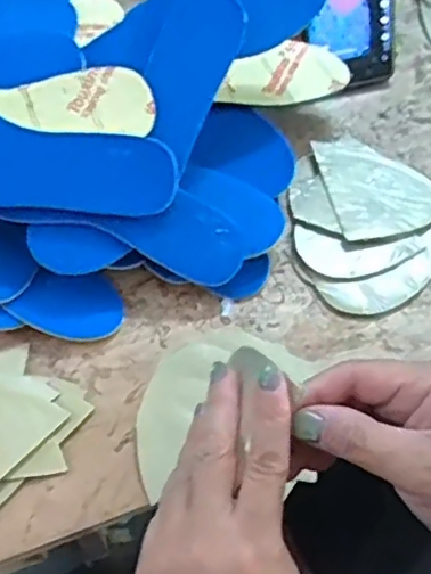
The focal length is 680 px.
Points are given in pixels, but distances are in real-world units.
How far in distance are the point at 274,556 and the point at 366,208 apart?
1.039ft

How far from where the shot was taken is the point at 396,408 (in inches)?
11.76

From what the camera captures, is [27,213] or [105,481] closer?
[105,481]

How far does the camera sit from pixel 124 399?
0.46 metres

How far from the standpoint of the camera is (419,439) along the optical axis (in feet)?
0.94

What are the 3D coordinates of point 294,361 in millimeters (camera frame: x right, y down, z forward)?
(55, 53, 473)

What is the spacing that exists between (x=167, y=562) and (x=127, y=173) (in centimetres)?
28.2

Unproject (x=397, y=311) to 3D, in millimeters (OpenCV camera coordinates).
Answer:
(129, 20, 496)

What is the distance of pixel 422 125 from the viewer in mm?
603

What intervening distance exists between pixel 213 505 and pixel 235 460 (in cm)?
2.4

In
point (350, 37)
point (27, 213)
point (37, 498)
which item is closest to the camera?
point (37, 498)

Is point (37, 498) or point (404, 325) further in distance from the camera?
point (404, 325)

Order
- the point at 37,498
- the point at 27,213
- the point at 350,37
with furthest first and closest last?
the point at 350,37 → the point at 27,213 → the point at 37,498

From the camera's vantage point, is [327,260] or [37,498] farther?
[327,260]

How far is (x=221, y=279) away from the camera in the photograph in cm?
49.1

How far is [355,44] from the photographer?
0.62 meters

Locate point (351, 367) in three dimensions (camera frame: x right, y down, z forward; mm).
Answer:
(61, 37, 304)

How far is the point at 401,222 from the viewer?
1.733 ft

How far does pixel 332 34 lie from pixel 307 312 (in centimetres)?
26.3

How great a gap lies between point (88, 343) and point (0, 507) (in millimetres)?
130

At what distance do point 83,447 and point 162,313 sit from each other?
0.384ft

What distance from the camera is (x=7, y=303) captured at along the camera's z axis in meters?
0.48

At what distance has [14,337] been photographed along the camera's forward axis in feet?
1.59
